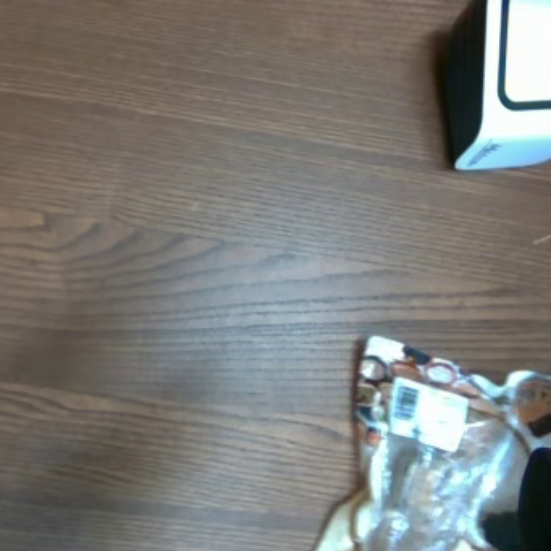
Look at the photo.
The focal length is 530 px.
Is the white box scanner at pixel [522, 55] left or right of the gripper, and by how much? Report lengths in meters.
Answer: right 0.198
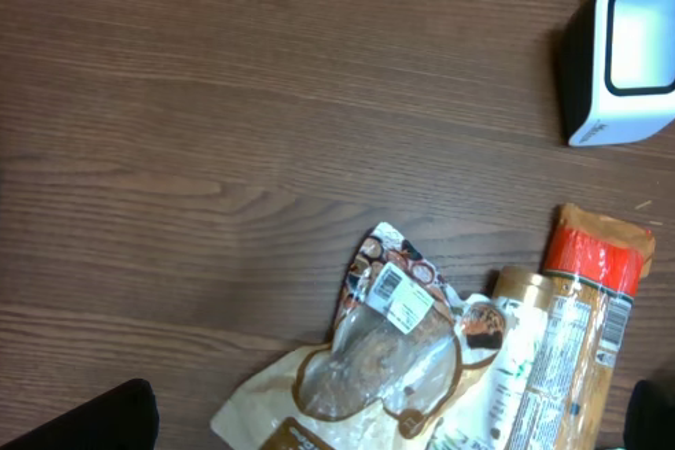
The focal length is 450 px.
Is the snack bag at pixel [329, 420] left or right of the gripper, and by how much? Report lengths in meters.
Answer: left 0.041
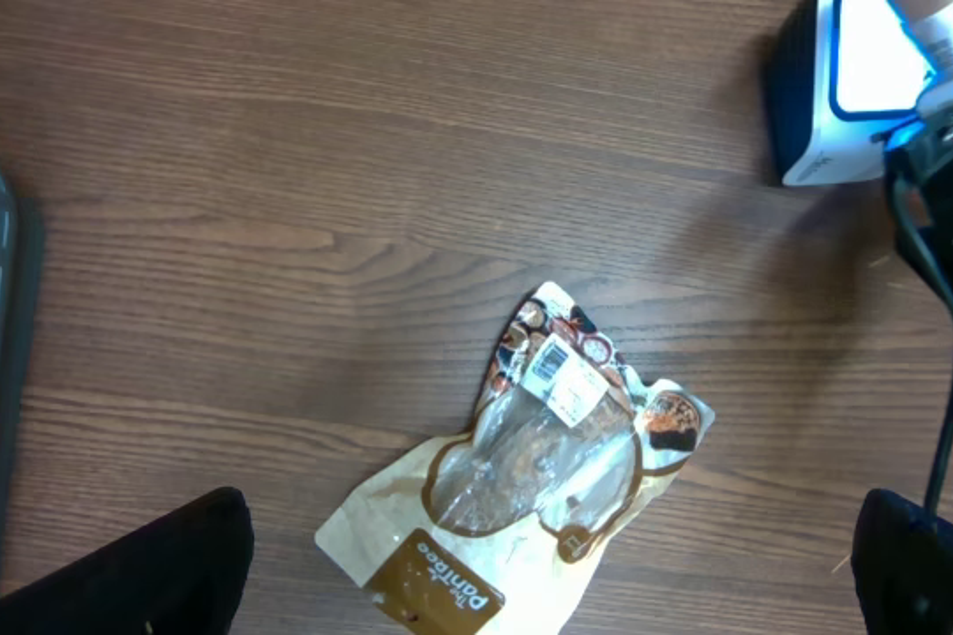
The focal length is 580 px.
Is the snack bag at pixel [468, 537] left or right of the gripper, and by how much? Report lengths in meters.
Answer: left 0.046
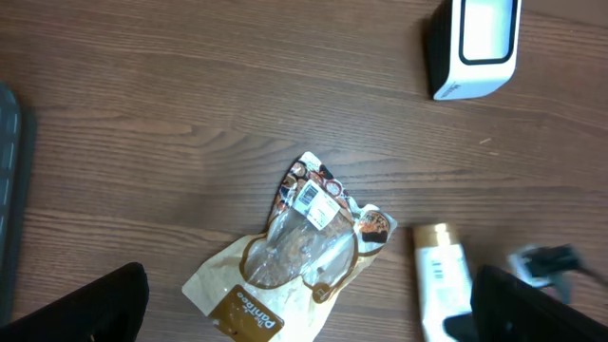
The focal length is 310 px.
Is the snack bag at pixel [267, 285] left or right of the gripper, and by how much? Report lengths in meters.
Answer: left 0.043
